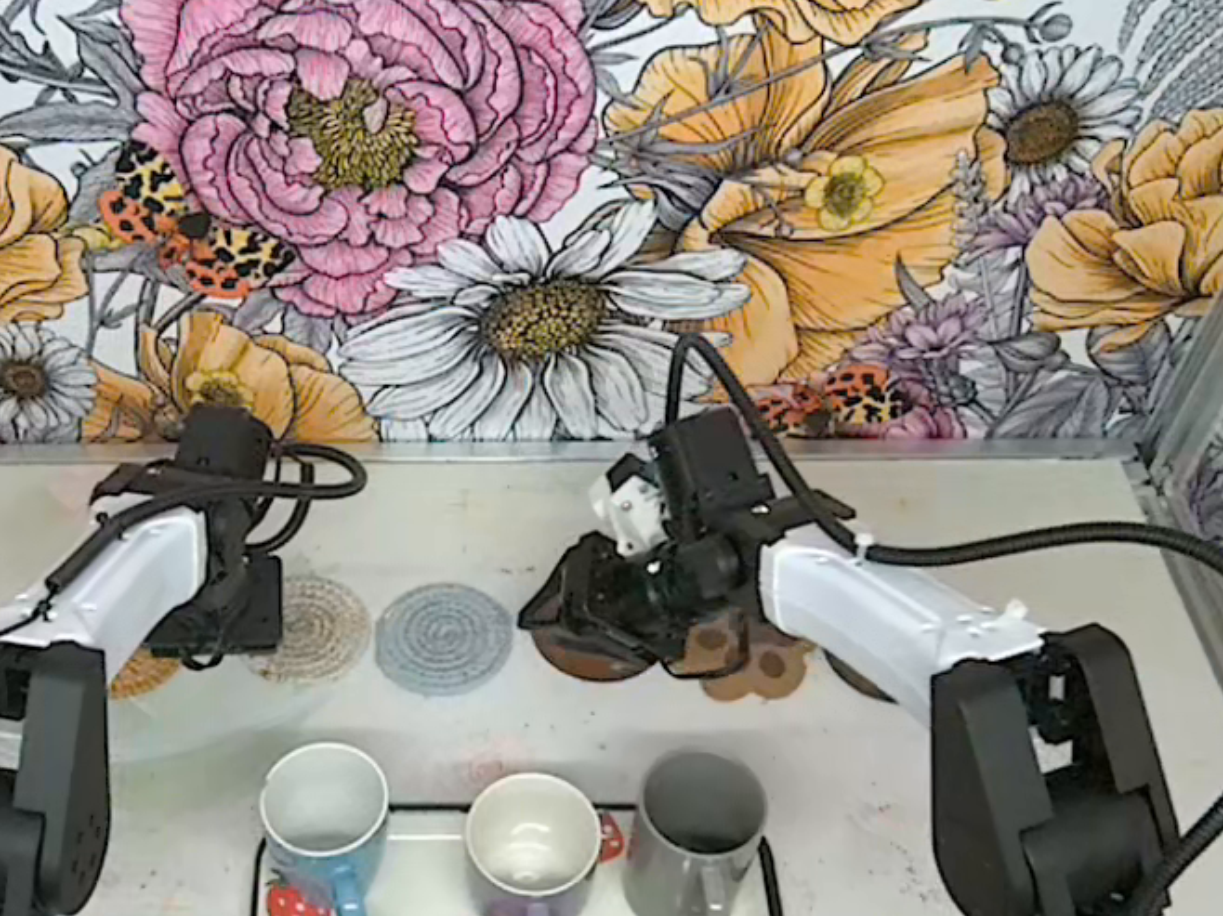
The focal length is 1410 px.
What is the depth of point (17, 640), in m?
0.656
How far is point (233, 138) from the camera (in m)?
1.055
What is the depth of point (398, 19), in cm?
98.5
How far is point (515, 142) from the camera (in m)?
1.056
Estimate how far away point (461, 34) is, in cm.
99.9
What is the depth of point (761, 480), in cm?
90.0
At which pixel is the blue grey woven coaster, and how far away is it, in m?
(433, 638), 1.109 m
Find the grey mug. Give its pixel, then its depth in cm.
(701, 807), 90.8 cm
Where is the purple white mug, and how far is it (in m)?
(536, 835), 0.931 m
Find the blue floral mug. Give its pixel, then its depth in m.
(322, 805), 0.942 m
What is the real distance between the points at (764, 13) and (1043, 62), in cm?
21.2
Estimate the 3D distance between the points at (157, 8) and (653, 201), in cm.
39.4
